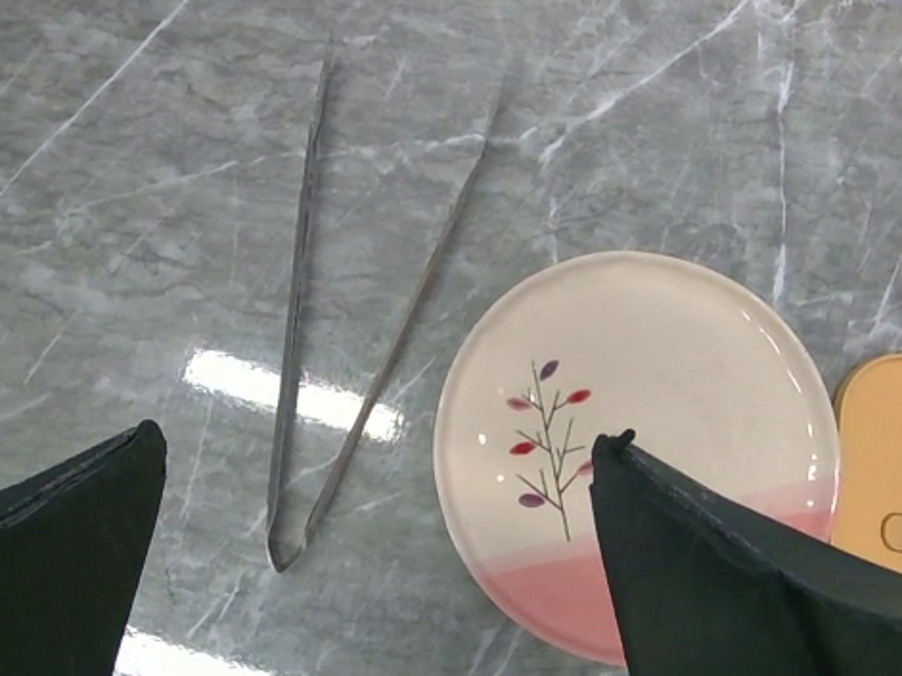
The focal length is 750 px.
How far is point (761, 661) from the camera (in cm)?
7.8
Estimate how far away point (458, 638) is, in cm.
37.5
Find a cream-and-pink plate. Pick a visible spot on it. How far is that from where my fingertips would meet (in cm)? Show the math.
Where the fingertips would meet: at (375, 448), depth ≈ 14.9 cm
Cream-and-pink plate: at (609, 343), depth ≈ 39.2 cm
Forward = object depth − fingertip depth = 39.2 − 14.9 = 24.3 cm
Right of the fingertips ≈ 11.3 cm
Down from the fingertips ≈ -2.6 cm
Straight-line distance = √(forward² + right² + down²) = √(24.3² + 11.3² + (-2.6)²) = 26.9 cm
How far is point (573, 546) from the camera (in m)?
0.38
